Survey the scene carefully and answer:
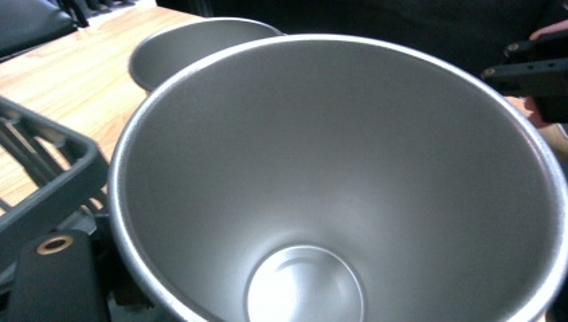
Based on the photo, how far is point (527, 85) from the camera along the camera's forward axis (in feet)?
0.551

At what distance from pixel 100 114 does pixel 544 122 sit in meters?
0.318

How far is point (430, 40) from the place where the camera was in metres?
0.925

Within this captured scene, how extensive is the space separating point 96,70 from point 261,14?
3.554 feet

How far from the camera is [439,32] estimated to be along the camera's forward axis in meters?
0.898

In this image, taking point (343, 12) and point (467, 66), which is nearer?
point (467, 66)

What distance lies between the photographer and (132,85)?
0.882 feet

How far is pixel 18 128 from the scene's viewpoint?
0.086m

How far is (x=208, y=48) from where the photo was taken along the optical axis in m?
0.167

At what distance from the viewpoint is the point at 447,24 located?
2.869ft

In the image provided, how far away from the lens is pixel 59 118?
0.238 metres

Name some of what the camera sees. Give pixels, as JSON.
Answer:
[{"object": "steel cup", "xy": [349, 181]}]

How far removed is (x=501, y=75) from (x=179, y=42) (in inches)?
7.61

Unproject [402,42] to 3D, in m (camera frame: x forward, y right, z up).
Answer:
(0.975, 0.398, 0.401)

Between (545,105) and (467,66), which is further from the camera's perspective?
(467,66)

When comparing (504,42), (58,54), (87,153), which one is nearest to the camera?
(87,153)

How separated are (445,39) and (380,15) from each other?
0.219 metres

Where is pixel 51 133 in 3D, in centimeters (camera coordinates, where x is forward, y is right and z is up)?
(7.8, -6.3, 0.7)
